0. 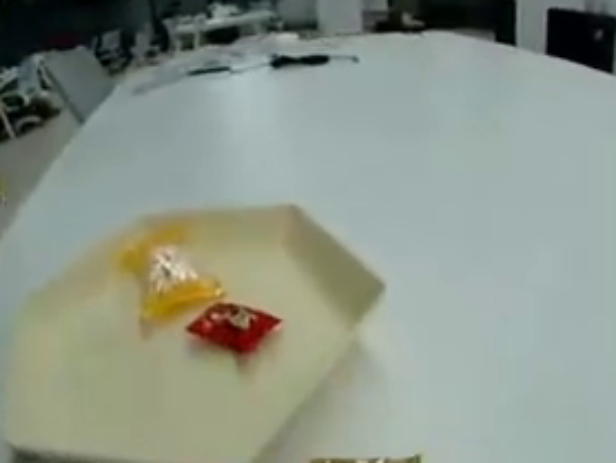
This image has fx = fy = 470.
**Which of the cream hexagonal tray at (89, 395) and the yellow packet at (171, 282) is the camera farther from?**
The yellow packet.

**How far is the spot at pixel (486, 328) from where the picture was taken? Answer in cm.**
23.5cm.

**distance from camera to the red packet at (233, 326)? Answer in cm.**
23.3cm.

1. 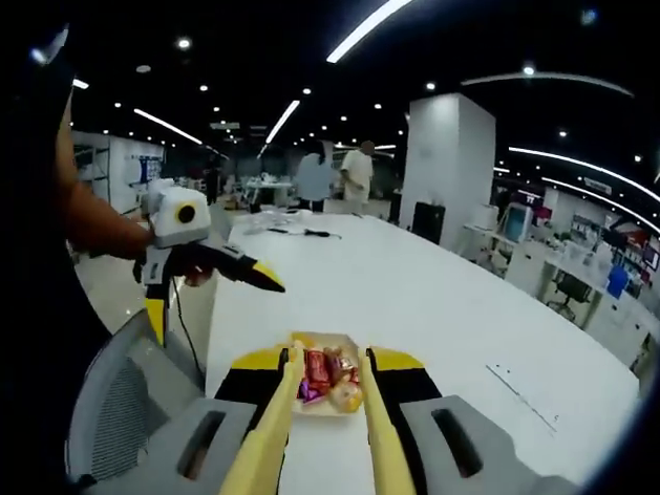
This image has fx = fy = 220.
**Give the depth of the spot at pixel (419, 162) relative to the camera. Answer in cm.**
290.9cm.

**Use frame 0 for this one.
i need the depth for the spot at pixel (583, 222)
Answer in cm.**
32.3cm.

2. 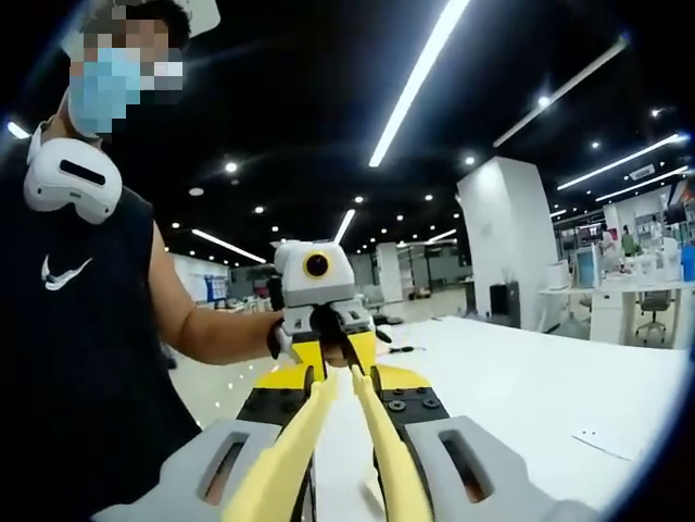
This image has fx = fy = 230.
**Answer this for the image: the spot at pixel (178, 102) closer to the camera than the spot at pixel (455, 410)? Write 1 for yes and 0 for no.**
0

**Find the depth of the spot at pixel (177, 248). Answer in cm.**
479.4cm.

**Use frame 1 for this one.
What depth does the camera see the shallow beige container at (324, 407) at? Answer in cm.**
29.4cm.

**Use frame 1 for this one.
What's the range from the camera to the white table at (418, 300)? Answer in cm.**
65.5cm.

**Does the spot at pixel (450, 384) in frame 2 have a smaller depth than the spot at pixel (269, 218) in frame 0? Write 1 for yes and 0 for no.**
0

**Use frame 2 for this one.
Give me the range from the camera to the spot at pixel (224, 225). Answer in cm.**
433.0cm.

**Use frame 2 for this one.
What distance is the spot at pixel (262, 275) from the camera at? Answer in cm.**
580.4cm.

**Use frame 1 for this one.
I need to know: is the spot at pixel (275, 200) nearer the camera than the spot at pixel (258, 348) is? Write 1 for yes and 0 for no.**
0

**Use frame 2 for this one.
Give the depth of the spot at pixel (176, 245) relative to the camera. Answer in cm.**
468.8cm.

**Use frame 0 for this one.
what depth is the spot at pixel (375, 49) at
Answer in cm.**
123.4cm.

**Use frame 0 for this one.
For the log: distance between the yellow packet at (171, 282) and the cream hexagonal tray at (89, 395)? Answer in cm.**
8.5cm.

